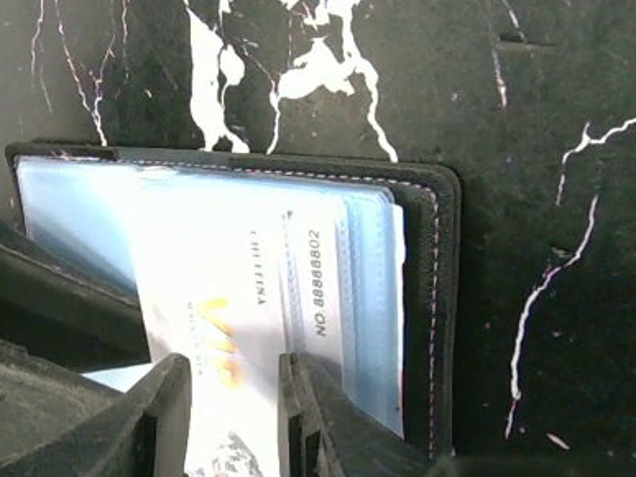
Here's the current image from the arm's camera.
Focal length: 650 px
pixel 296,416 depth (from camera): 0.103 meters
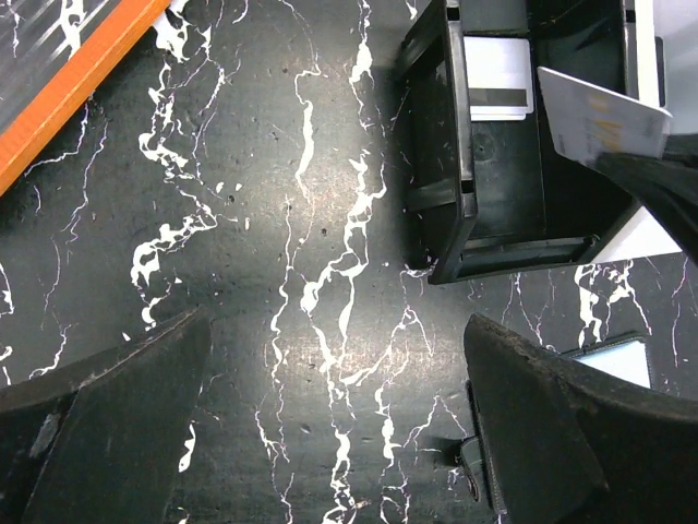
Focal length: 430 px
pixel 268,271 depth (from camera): 0.282 meters
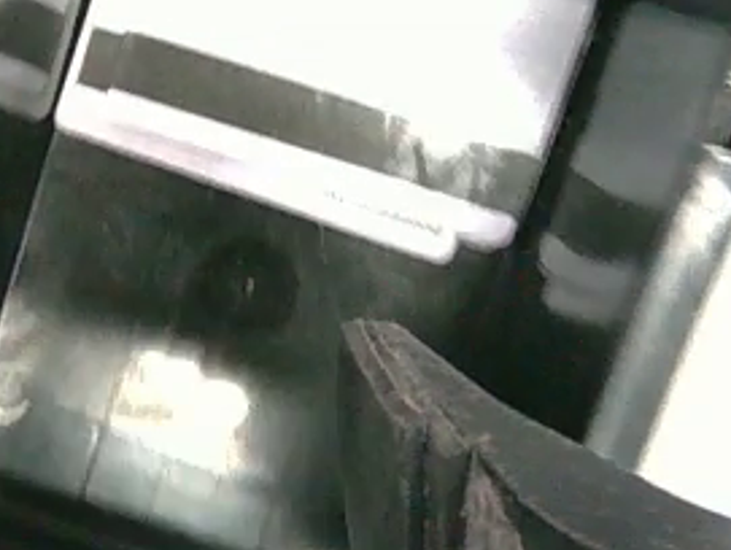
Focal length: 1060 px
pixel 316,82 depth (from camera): 0.211 meters
